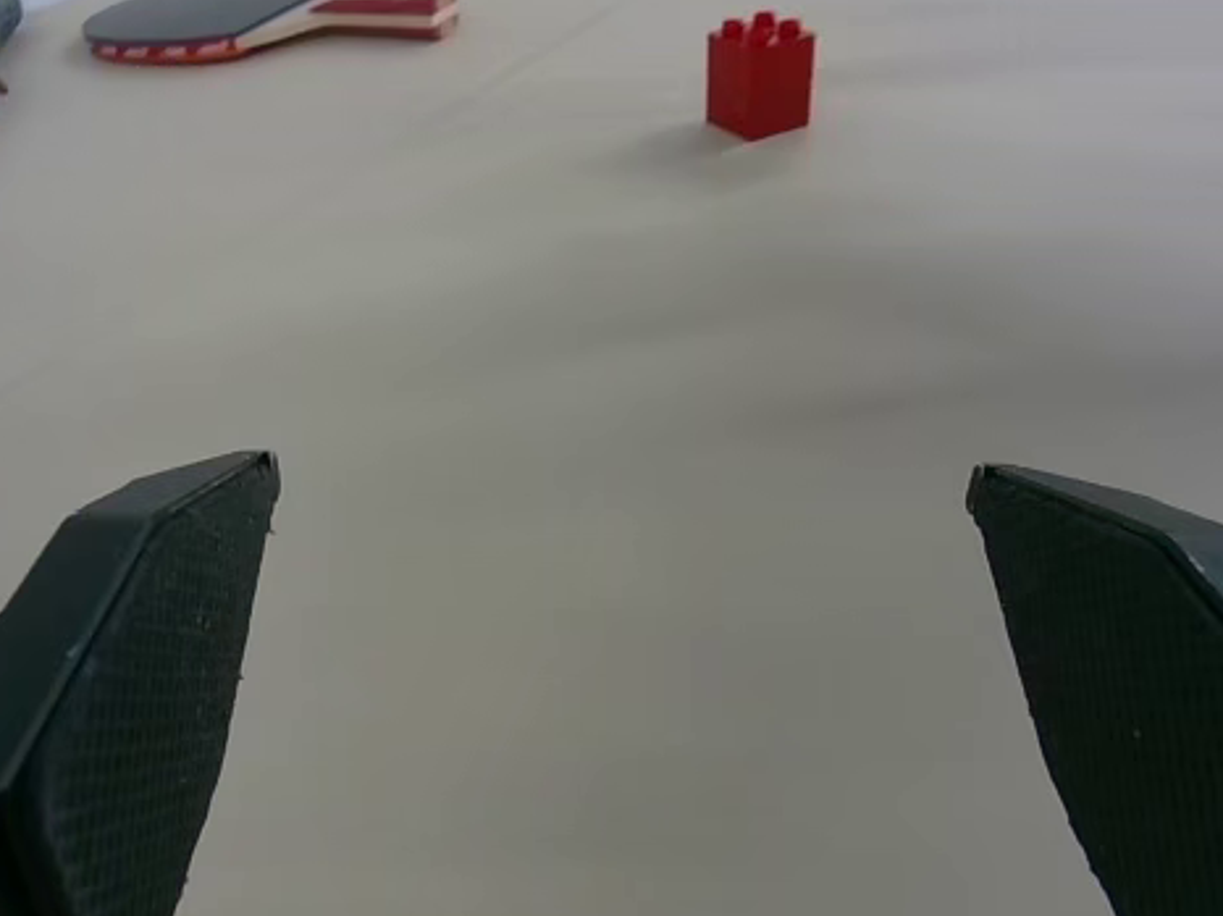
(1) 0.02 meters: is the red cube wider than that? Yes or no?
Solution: yes
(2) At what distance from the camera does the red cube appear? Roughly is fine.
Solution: About 0.41 meters.
